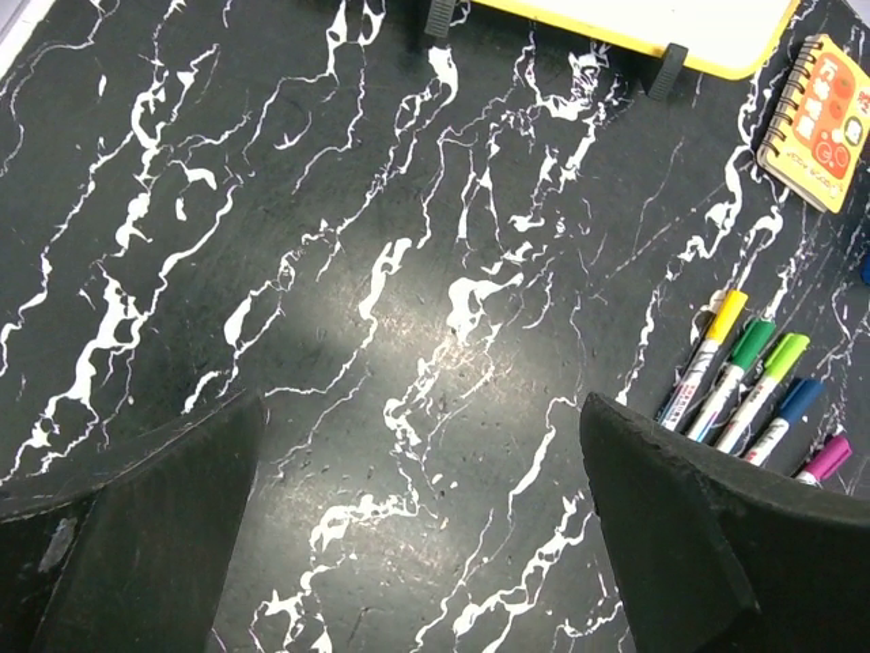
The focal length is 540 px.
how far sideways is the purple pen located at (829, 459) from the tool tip Estimate: 30.4 cm right.
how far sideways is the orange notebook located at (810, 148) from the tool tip Estimate: 27.6 cm right.
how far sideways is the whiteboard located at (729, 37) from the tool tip Estimate: 18.6 cm right.
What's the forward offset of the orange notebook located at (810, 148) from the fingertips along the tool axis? The orange notebook located at (810, 148) is 26.3 cm ahead.
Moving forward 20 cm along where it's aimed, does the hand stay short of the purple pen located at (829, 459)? No
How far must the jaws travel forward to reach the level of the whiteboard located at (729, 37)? Still 26.4 cm.
